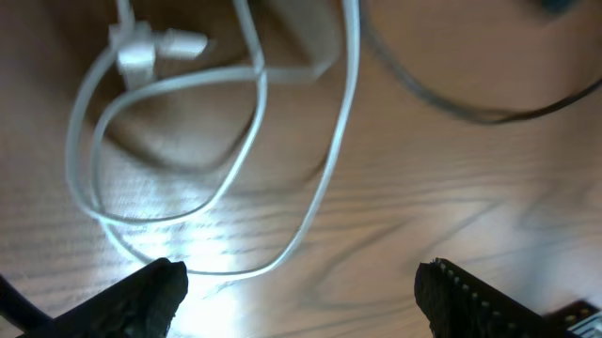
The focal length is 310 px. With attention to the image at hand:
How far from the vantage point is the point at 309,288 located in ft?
0.700

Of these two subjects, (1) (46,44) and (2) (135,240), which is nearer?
(1) (46,44)

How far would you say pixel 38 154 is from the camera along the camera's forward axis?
0.126 m

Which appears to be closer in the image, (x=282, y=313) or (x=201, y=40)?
(x=201, y=40)

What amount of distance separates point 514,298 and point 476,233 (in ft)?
0.473

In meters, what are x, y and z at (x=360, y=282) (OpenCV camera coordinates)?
(0.044, 0.086, 0.232)

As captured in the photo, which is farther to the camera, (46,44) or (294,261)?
(294,261)

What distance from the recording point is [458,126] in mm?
222

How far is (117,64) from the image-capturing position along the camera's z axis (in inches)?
5.01

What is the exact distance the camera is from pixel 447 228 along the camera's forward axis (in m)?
0.255

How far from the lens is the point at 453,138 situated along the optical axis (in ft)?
0.734

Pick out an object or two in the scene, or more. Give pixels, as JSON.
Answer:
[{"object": "white cord", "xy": [254, 122]}]

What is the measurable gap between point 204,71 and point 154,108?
0.093 ft

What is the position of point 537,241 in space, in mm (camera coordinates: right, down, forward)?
(255, 79, 329)

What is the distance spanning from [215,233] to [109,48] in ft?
0.335

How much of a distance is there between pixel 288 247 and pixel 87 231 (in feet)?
0.354

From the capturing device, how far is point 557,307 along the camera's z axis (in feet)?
1.348

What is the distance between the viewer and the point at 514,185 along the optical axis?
277 millimetres
